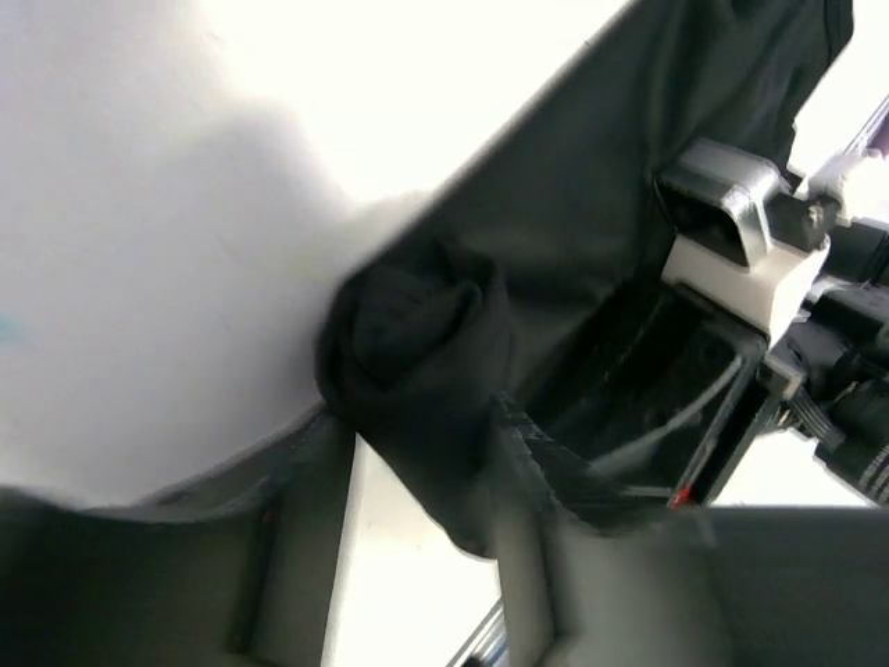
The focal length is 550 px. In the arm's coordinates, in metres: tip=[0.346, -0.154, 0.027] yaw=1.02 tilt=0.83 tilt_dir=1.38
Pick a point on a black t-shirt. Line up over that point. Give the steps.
Black t-shirt: at (417, 348)
Where the gripper would land: (420, 401)
Offset right in the picture ~ -0.002 m
Offset up in the picture ~ 0.020 m
Picture right, in the arm's axes = (cos(yaw), sin(yaw)) = (cos(1.02), sin(1.02)) = (0.523, 0.852)
Picture up, in the arm's axes = (-sin(yaw), cos(yaw)) = (-0.852, 0.523)
Move = offset right * picture right + offset up * picture up = -0.002 * (0.523, 0.852) + 0.020 * (-0.852, 0.523) = (-0.018, 0.009) m
Goal = tip + move = (0.346, -0.154) + (-0.018, 0.009) = (0.328, -0.145) m
Length of the move = sqrt((-0.018)**2 + 0.009**2) = 0.02012 m
Already lined up (within 0.02 m)? 0.02012 >= 0.02, so no
